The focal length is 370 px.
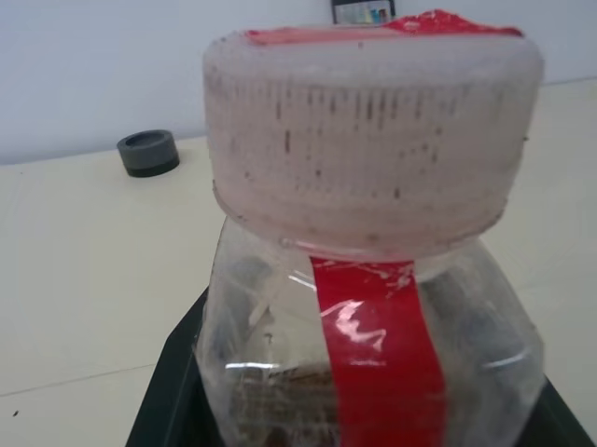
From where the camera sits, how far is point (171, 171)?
19.14 inches

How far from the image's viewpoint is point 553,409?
0.062 m

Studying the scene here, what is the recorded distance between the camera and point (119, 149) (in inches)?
18.55

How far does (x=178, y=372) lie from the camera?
64 millimetres

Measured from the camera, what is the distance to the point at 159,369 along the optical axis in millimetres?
65

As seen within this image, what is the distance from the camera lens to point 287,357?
72 millimetres

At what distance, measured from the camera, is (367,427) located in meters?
0.061

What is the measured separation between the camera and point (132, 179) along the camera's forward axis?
0.480m

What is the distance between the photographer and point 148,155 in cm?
47.3
